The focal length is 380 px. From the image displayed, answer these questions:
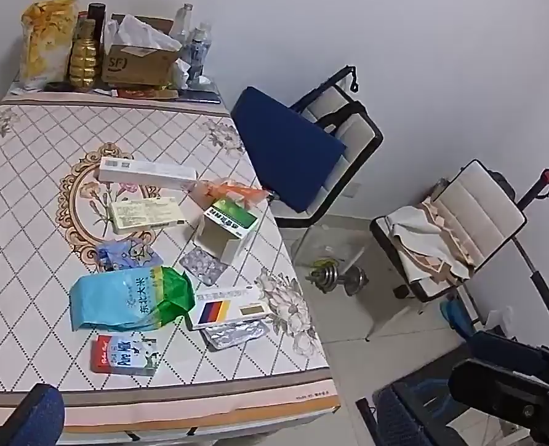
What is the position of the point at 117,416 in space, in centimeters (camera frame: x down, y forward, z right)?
(25.3, 42.0, -20.3)

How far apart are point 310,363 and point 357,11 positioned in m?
1.192

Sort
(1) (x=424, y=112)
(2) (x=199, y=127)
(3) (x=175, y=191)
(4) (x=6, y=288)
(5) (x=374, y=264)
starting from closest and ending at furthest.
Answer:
(4) (x=6, y=288) → (3) (x=175, y=191) → (2) (x=199, y=127) → (1) (x=424, y=112) → (5) (x=374, y=264)

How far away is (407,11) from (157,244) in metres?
1.267

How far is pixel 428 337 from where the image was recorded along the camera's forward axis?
1.906 m

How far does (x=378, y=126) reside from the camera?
165.9cm

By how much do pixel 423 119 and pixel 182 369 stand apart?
163.0 centimetres

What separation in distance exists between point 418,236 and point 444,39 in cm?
87.0

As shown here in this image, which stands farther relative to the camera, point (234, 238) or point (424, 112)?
point (424, 112)

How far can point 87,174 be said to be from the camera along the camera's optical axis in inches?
27.77

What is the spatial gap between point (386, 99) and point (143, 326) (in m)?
1.422

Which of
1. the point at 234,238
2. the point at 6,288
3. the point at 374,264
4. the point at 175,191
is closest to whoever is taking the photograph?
the point at 6,288

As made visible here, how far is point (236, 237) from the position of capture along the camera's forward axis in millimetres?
648

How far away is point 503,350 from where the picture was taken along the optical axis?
198mm

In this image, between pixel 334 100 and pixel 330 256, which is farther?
pixel 330 256

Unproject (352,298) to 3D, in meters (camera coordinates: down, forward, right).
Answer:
(0.367, 1.855, 0.397)

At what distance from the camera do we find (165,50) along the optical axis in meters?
0.924

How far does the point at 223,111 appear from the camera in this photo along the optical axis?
3.584ft

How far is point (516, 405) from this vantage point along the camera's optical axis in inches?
4.36

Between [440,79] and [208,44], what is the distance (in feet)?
3.406

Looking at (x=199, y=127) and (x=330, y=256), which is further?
(x=330, y=256)

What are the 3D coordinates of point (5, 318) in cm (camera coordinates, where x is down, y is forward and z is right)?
(13.0, 43.6, -39.0)

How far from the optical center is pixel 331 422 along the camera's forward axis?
51.46 inches
